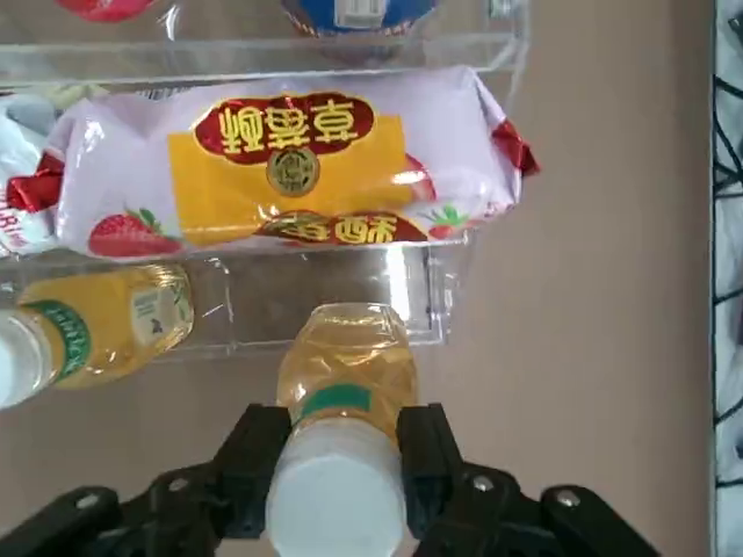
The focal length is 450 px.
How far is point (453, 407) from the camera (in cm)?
35.7
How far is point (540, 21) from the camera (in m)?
0.327
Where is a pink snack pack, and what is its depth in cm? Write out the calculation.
Location: (278, 164)
Opposite edges: (62, 177), (528, 149)
Apparent size = sqrt((528 - 62)^2 + (177 - 149)^2) = 467 px
Real size: about 16.3 cm
Depth = focal length * real size / apparent size = 450 * 16.3 / 467 = 15.7 cm
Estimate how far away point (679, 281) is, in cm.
35.8
